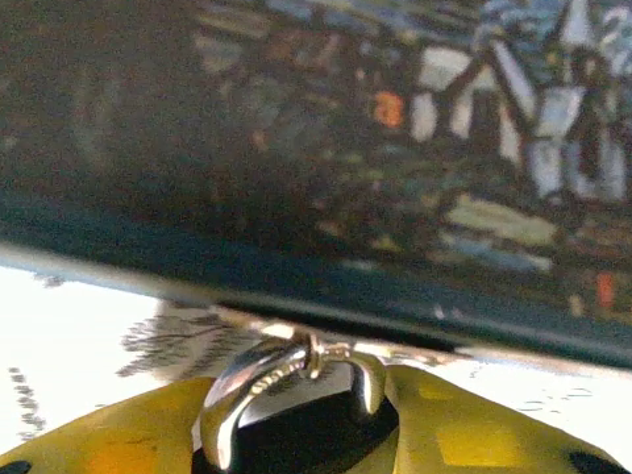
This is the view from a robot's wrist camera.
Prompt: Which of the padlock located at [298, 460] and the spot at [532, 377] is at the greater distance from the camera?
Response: The spot at [532, 377].

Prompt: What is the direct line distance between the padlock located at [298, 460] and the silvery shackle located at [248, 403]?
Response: 1.0 centimeters.

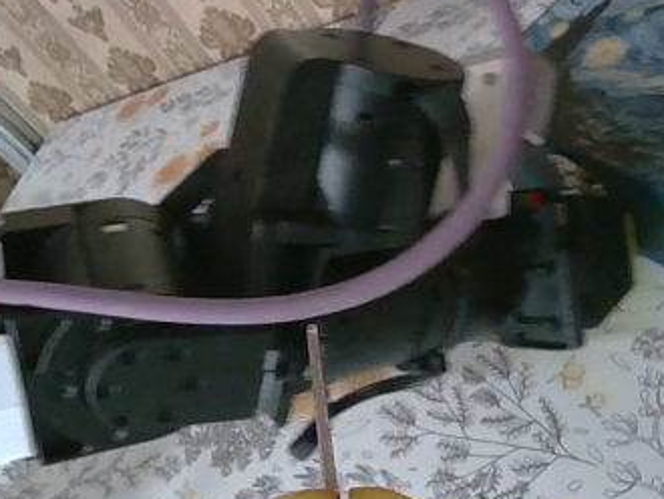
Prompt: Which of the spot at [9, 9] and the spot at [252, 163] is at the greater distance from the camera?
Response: The spot at [9, 9].

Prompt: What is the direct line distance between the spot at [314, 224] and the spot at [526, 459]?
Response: 18.6 centimeters.

